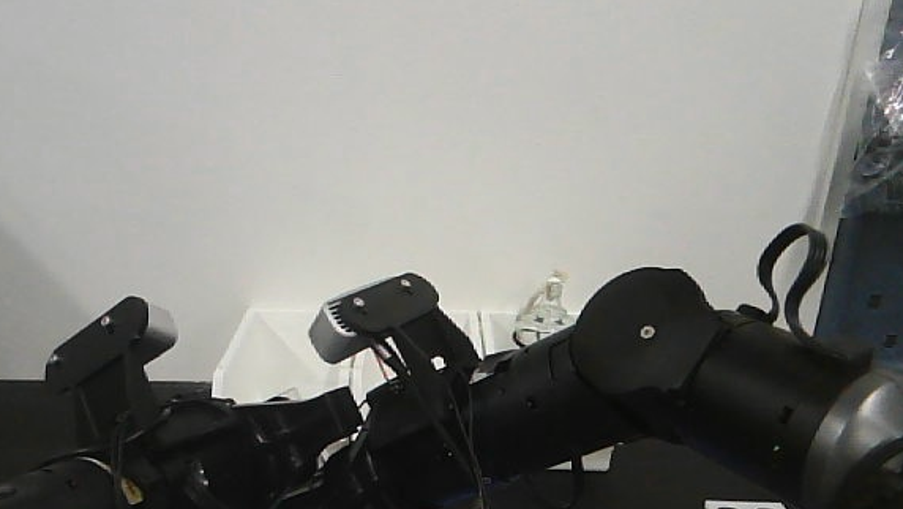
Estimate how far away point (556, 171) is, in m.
0.97
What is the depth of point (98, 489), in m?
0.30
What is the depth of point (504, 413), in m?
0.35
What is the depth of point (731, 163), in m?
0.98
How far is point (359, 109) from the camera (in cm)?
94.7
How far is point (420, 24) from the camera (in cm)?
90.8
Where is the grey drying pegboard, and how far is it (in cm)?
(876, 239), 96.8 cm
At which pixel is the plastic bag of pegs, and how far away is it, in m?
(886, 180), 0.871 m
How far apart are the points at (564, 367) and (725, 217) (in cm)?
77.2
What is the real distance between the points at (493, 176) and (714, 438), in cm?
73.9
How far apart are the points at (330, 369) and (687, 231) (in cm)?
50.9
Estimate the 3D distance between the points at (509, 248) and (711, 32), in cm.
34.5
